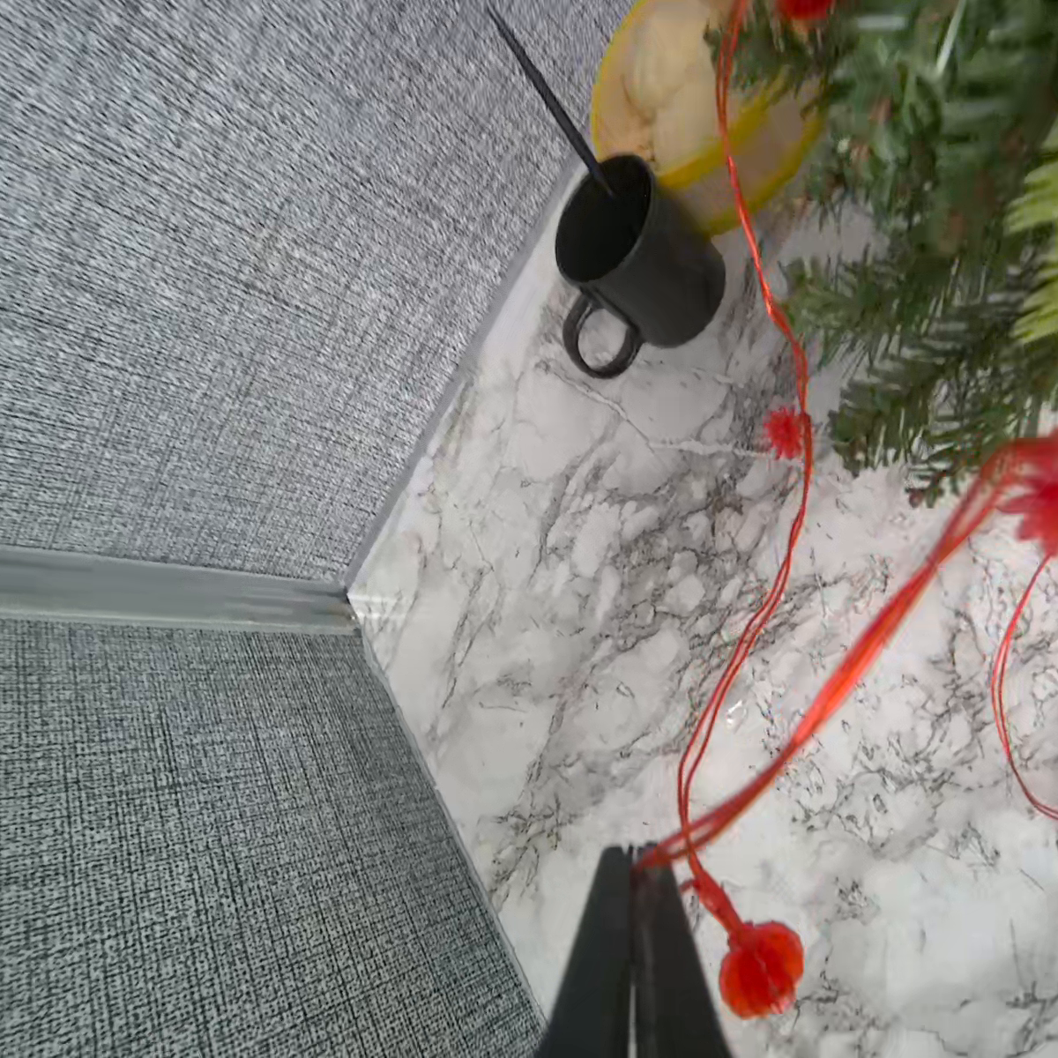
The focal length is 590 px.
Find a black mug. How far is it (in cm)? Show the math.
Position in the image: (638, 262)
Endpoints: (571, 308), (689, 218)
Size in the image = √((689 - 571)² + (308 - 218)²) = 148 px
Physical size ≈ 9.0 cm
Depth = focal length · physical size / size in the image = 590 · 9.0 / 148 = 35.9 cm
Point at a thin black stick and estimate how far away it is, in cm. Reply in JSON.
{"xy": [539, 82], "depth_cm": 34.8}
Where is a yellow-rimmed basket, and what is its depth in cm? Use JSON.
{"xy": [703, 185], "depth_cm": 39.0}
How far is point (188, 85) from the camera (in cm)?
40.3
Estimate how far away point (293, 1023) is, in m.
0.404
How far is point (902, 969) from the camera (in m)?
0.305
